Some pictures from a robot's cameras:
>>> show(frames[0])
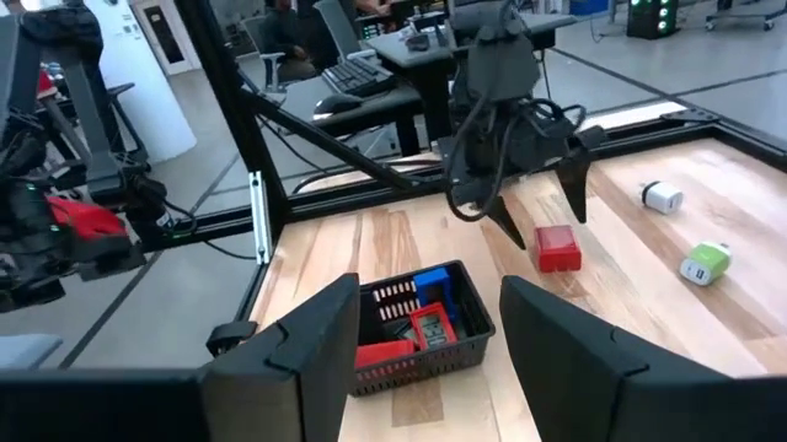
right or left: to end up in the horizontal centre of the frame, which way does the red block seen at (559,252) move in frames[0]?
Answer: Left
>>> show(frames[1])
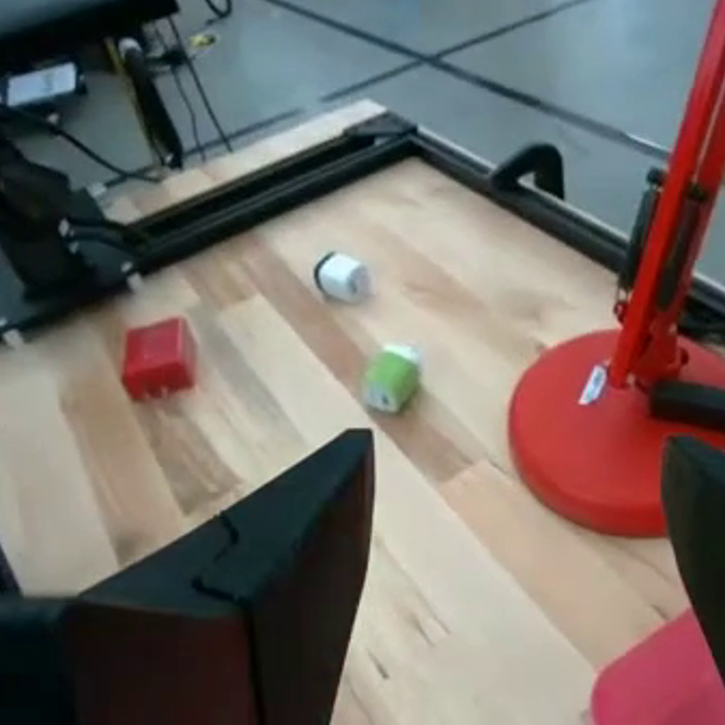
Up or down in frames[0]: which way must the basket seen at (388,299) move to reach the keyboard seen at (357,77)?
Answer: Up
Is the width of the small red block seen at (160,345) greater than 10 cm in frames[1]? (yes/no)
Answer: No
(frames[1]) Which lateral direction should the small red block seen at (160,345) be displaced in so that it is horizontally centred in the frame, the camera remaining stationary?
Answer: Right
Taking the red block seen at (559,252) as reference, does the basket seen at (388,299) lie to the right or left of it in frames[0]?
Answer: Left
